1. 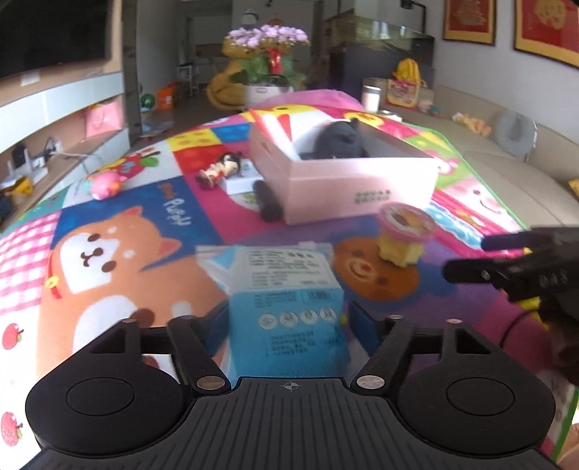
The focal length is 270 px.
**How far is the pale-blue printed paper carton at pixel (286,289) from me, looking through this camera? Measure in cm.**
13.3 centimetres

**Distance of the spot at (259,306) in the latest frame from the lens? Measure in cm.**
12.6 centimetres

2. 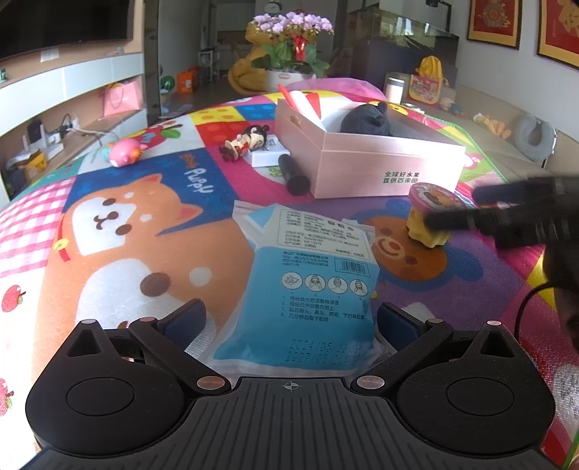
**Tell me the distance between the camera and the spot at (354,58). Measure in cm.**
216.5 centimetres

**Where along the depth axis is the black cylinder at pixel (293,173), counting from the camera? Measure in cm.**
27.8 centimetres

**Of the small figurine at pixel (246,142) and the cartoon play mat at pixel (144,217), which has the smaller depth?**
the cartoon play mat

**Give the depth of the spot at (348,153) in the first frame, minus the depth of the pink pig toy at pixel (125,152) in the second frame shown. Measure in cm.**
8.1 centimetres

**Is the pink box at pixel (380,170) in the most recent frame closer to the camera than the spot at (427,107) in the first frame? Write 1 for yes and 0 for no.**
1

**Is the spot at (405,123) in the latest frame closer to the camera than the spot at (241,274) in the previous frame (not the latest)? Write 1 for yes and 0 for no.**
0

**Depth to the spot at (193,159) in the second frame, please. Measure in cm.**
33.0 centimetres

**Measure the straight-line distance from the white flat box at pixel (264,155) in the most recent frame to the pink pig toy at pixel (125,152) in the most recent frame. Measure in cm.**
18.6 centimetres

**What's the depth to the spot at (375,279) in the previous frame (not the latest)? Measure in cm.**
22.2 centimetres

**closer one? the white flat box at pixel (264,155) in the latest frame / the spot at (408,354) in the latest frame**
the spot at (408,354) in the latest frame

